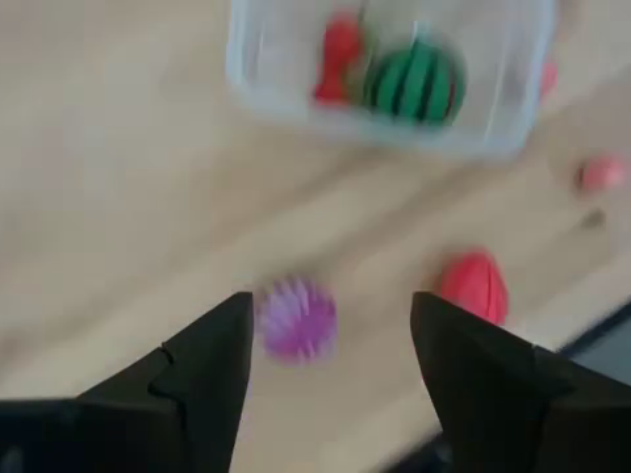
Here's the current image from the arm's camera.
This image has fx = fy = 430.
**Question:** Between the spot at (x=37, y=435) and the spot at (x=195, y=46), which is further from where the shot was taken?
**Answer:** the spot at (x=195, y=46)

**Question:** How far from the camera would you say the spot at (x=15, y=355) is?
**Answer:** about 271 millimetres

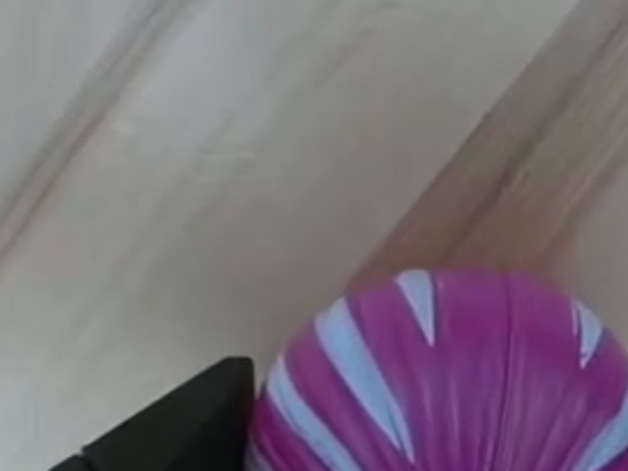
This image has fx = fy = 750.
**Question:** Between the spot at (x=409, y=386) and the spot at (x=529, y=259), which is further from where the shot was taken?
**Answer:** the spot at (x=529, y=259)

**Question:** How far from the camera would you say the spot at (x=135, y=51) is?
**Answer:** about 107 millimetres

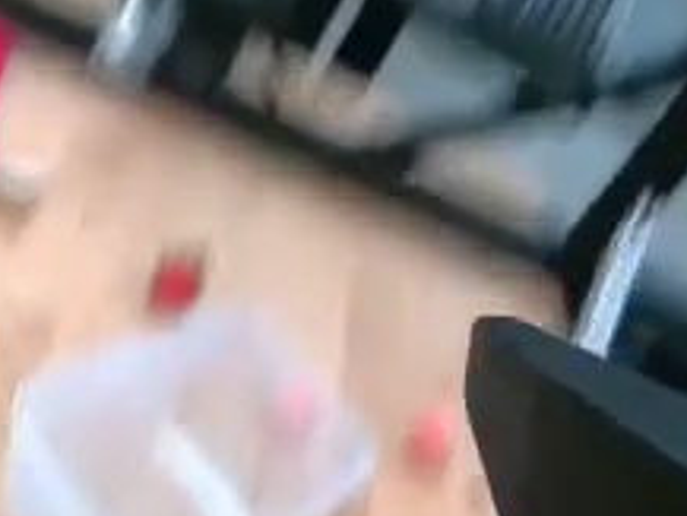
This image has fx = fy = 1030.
**Question:** Between the spot at (x=55, y=125) and the spot at (x=568, y=140), which is further from where the shot was taken?
**Answer:** the spot at (x=568, y=140)

**Question:** How far from the camera would you say the spot at (x=596, y=264) is?
**Answer:** about 867 millimetres

